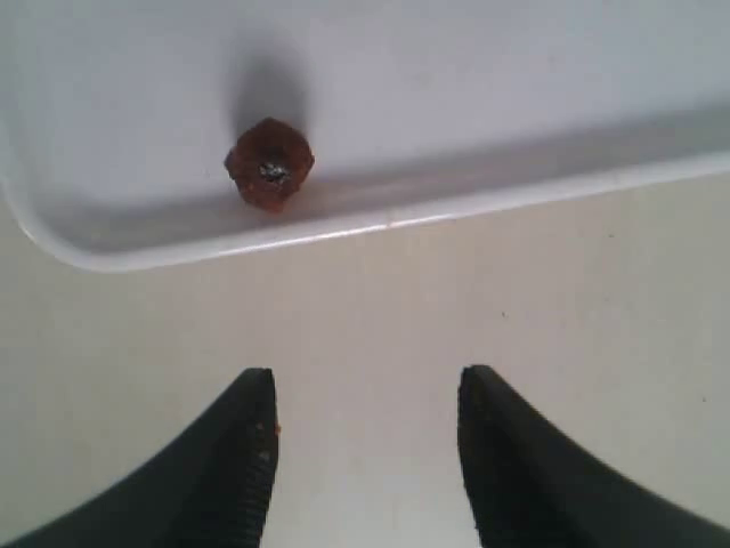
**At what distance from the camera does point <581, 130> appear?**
From the viewpoint of this photo, point <581, 130> is 17.6 centimetres away.

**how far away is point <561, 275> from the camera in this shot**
Point <561, 275> appears at a camera distance of 18.8 centimetres.

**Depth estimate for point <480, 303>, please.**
The distance from the camera to point <480, 303> is 19.1 centimetres.

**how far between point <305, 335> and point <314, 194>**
Measured point to point, point <305, 335> and point <314, 194> are 4.9 centimetres apart.

